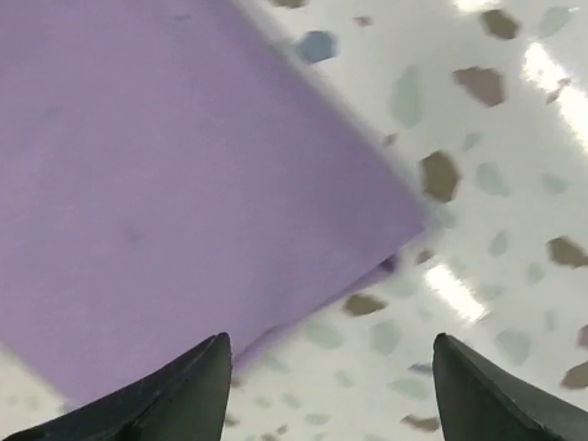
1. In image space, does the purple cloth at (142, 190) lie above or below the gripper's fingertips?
above
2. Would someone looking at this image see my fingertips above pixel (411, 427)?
yes
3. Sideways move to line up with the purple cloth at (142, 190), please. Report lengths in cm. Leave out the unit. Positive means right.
-9.2
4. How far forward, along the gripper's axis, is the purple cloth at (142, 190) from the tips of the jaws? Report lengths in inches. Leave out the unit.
4.2
